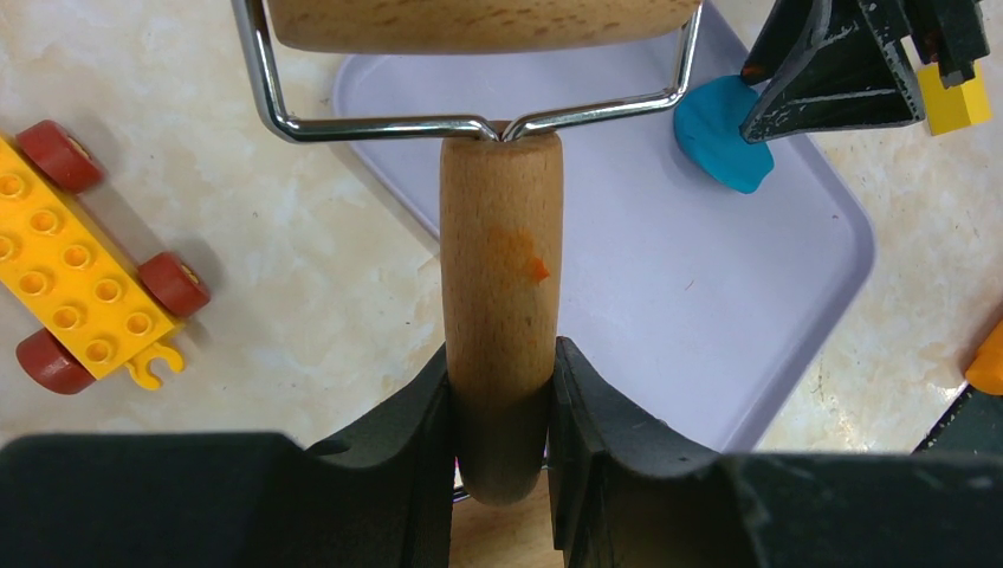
Question: First claim: the red disc seen at [50, 147] is closer to the camera than the wooden roller seen at [503, 176]. Second claim: the wooden roller seen at [503, 176] is closer to the camera than the red disc seen at [50, 147]. Which should be rejected, the first claim or the second claim?
Answer: the first claim

Question: Suppose the camera were aimed squarely at the red disc seen at [50, 147]. Which way, left or right, should it pan to center the wooden roller seen at [503, 176]?
Answer: right

Question: Would it be wrong to deny that the red disc seen at [50, 147] is to the left of the wooden roller seen at [503, 176], from the camera's perspective?
Answer: yes

Question: Does the red disc seen at [50, 147] miss out on being the more distant of it and the wooden roller seen at [503, 176] from the lens?
Answer: no

